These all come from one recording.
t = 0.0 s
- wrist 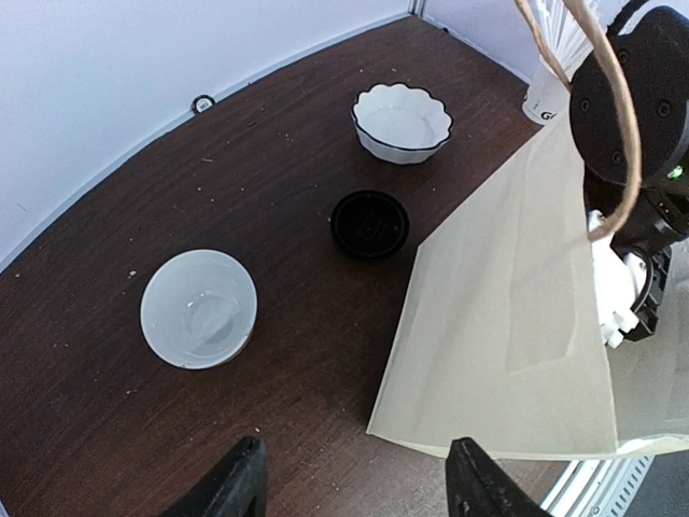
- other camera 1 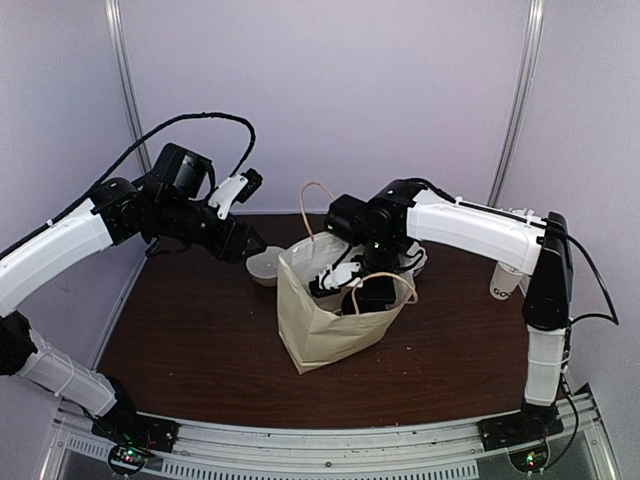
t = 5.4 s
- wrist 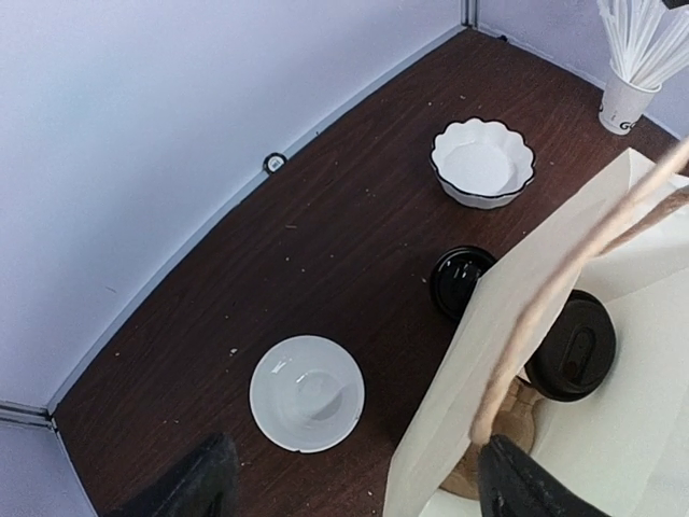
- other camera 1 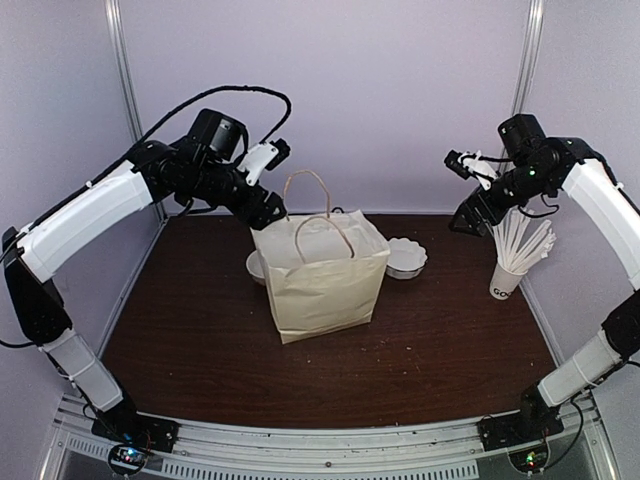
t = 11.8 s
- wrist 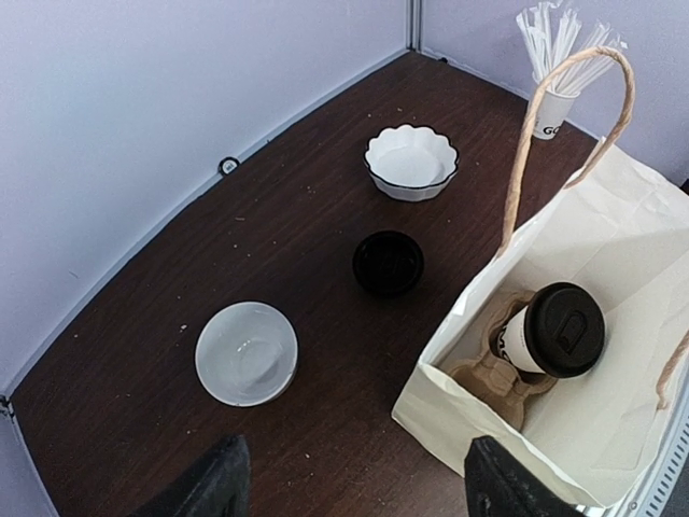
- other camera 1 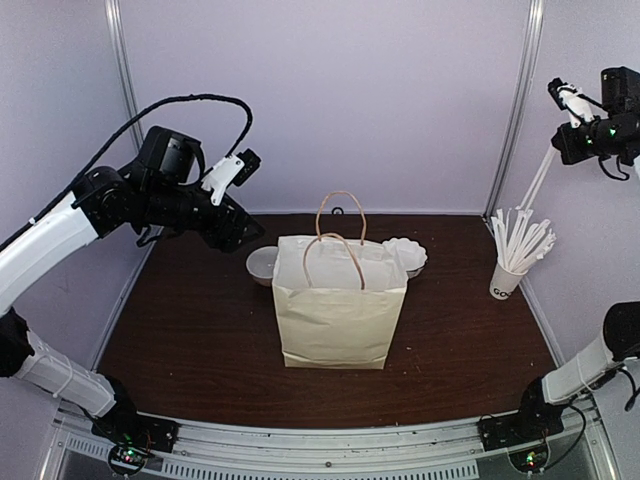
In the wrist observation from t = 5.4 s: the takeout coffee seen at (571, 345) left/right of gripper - right
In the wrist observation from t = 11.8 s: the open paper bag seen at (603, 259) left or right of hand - right
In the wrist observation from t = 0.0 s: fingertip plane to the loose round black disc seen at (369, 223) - 13.6 inches
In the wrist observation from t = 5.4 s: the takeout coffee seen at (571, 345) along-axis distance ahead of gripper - 5.2 inches
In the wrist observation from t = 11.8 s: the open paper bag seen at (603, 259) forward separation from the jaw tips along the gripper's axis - 7.6 inches
